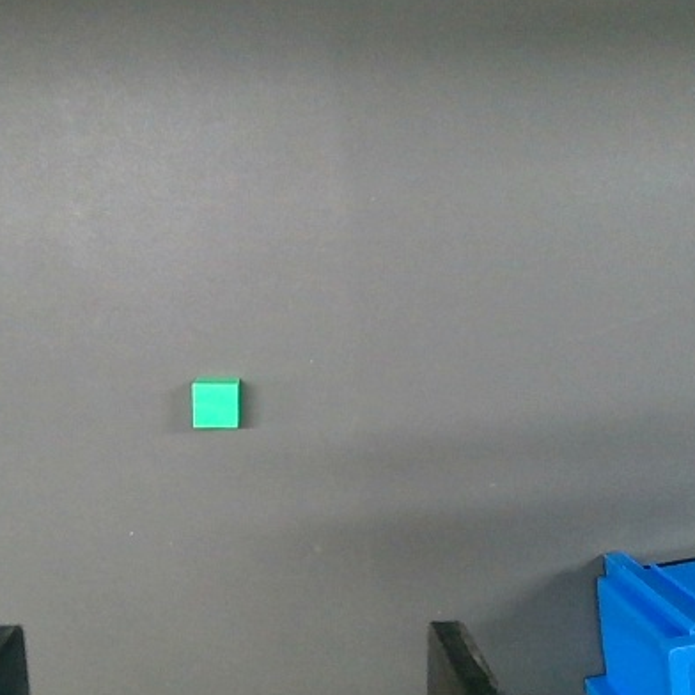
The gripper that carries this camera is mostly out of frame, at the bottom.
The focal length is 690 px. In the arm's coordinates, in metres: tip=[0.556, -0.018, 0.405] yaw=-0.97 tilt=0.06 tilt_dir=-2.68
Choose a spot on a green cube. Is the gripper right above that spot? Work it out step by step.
Green cube: at (215, 392)
Going straight down, the gripper lands at: (265, 413)
Offset right in the image ≈ -0.038 m
Offset up in the image ≈ 0.022 m
Image right, in the arm's axes = (cos(yaw), sin(yaw)) = (cos(-0.97), sin(-0.97)) = (0.565, -0.825)
Image up, in the arm's axes = (-sin(yaw), cos(yaw)) = (0.825, 0.565)
Move = offset right × image right + offset up × image up = -0.038 × (0.565, -0.825) + 0.022 × (0.825, 0.565) = (-0.003, 0.044) m
Goal = tip + move = (0.556, -0.018) + (-0.003, 0.044) = (0.553, 0.026) m
Distance to move = √((-0.003)² + 0.044²) = 0.044 m
Lined up (within 0.02 m)? 0.044 ≥ 0.02, so no
